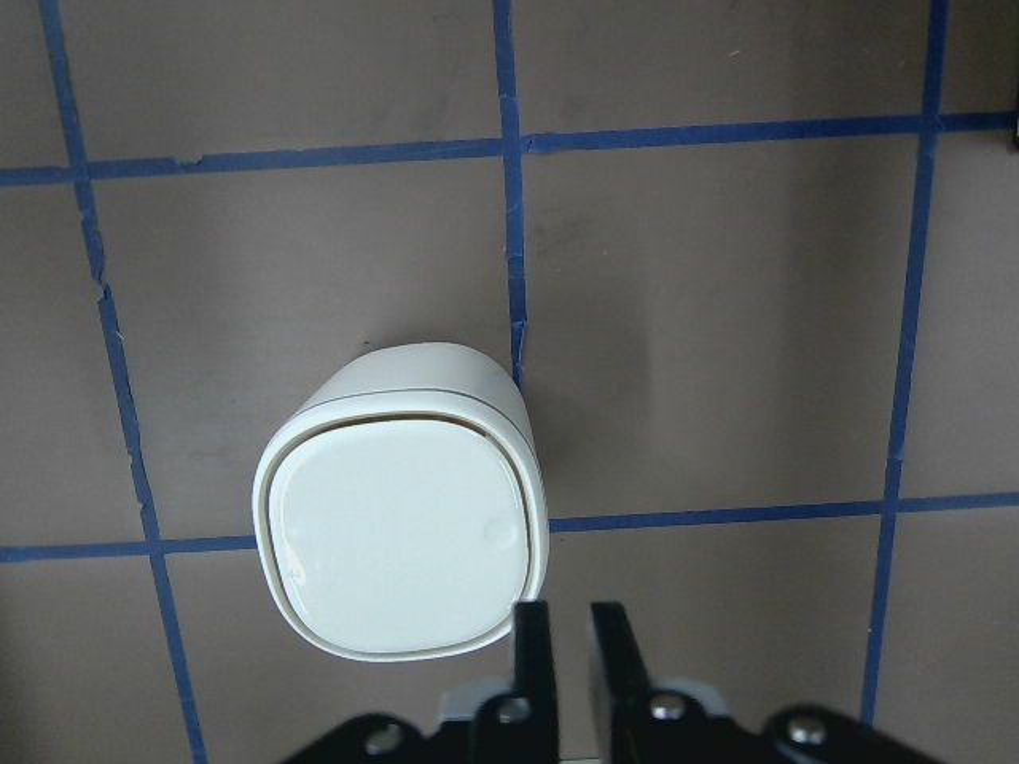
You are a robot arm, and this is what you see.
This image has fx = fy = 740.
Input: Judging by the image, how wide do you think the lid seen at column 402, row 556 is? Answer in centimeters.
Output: About 11.2 cm
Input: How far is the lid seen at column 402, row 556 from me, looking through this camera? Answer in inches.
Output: About 12.7 in
